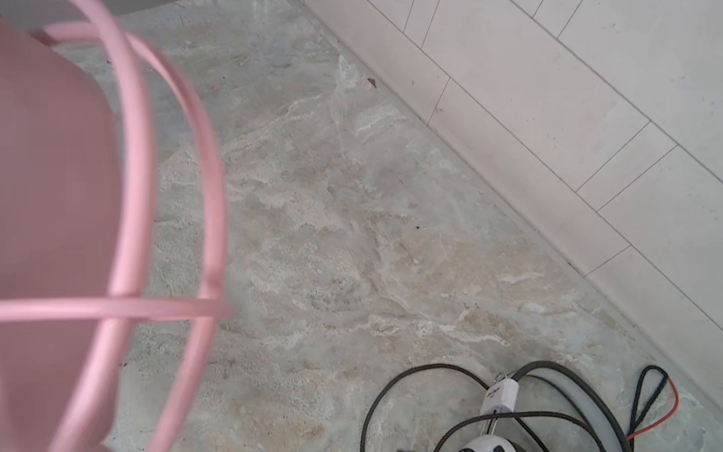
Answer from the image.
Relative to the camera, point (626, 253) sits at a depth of 19.4 in.
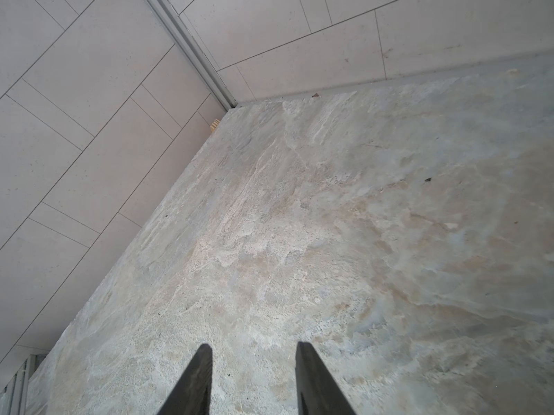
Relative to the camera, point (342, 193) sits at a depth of 10.8 in.
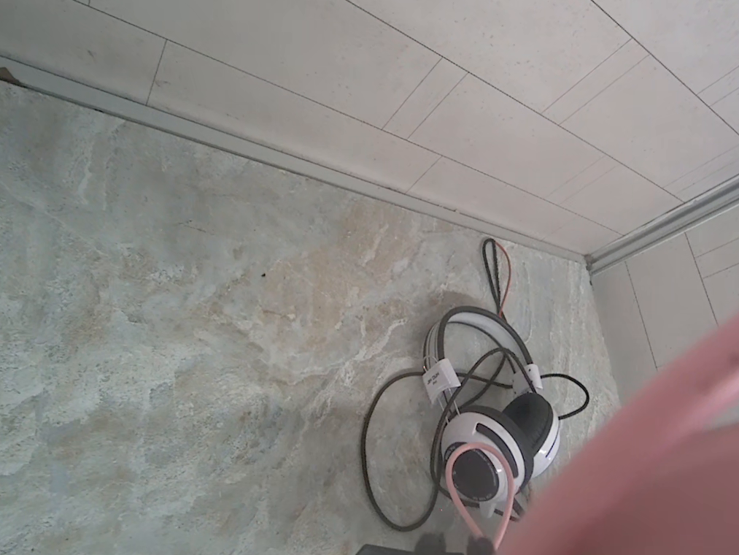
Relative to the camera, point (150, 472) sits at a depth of 16.5 in.
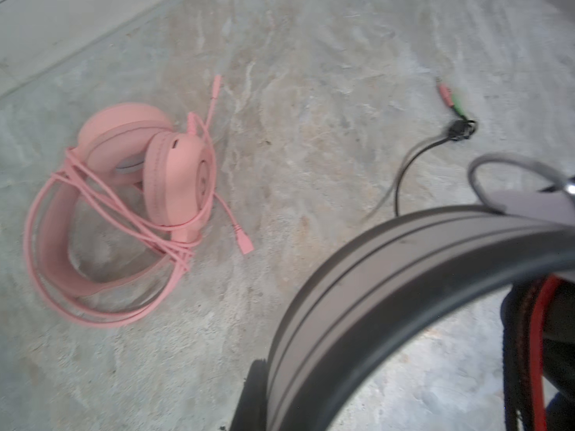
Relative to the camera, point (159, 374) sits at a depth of 10.7 in.
